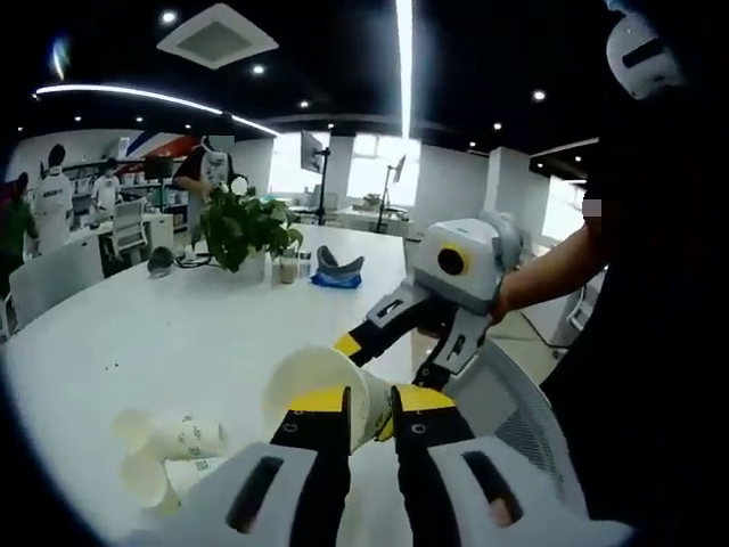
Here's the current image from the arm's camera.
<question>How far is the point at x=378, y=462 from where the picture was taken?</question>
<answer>10.4 in</answer>
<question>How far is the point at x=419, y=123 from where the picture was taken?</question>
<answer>166.6 in</answer>
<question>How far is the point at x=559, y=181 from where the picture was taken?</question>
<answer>161.5 in</answer>
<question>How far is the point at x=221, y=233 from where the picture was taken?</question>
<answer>25.2 in</answer>
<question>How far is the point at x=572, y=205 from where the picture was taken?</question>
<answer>164.2 in</answer>
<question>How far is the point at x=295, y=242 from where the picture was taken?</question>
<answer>32.3 in</answer>
